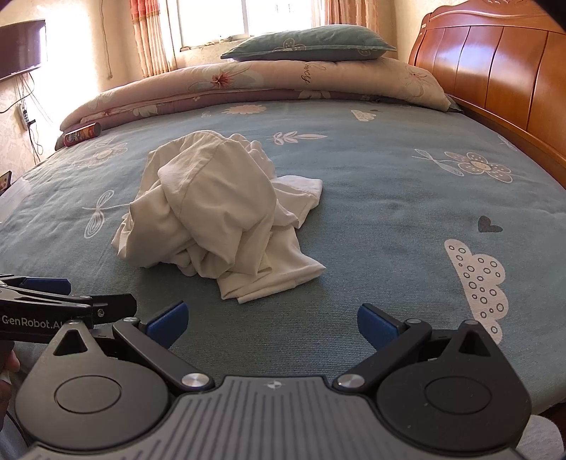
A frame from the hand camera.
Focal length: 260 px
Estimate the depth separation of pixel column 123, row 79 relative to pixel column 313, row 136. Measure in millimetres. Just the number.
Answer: 1542
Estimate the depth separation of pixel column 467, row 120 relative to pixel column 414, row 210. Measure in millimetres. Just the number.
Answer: 403
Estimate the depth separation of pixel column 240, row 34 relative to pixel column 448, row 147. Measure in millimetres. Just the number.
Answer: 1484
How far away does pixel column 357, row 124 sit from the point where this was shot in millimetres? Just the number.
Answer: 581
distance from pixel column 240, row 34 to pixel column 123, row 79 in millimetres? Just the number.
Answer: 1309
